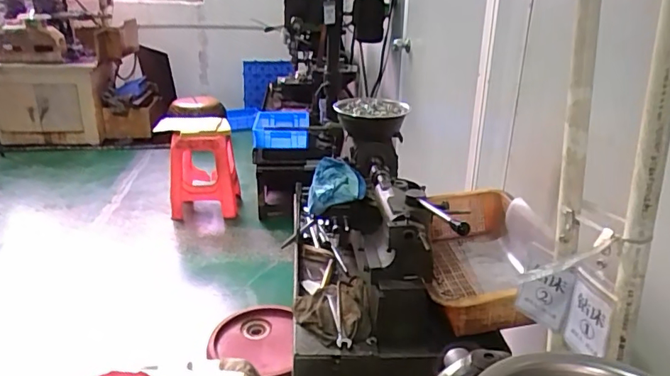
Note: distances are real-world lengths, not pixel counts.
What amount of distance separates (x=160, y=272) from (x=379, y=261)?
212.1 centimetres

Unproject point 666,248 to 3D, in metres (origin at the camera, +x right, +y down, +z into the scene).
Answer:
(0.467, 0.085, 0.721)

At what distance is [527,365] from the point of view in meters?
0.40

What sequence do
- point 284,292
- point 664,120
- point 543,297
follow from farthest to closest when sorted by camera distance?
point 284,292 → point 543,297 → point 664,120

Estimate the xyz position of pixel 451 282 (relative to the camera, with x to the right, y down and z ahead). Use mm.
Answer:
(251, 204, 1111)

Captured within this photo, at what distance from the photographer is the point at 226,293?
249.8 centimetres

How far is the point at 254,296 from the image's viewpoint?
2451mm

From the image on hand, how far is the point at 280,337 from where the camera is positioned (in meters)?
1.50

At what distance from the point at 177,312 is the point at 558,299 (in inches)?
90.48

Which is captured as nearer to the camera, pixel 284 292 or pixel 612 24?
pixel 612 24

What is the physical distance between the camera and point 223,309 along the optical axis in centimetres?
249.9

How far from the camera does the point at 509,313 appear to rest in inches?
35.07

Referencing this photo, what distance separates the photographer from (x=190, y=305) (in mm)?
2602

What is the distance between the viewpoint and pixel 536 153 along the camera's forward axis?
144.9 centimetres

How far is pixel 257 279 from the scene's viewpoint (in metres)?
2.48

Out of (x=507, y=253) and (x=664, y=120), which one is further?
(x=507, y=253)

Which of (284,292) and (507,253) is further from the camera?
(284,292)

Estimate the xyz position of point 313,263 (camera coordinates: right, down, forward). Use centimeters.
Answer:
(-5.2, 18.0, 122.0)

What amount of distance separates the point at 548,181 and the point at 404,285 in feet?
2.32

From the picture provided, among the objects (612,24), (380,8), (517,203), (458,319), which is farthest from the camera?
(380,8)

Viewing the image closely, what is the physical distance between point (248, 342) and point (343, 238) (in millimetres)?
465

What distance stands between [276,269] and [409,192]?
1624 millimetres

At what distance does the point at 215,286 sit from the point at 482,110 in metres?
1.53
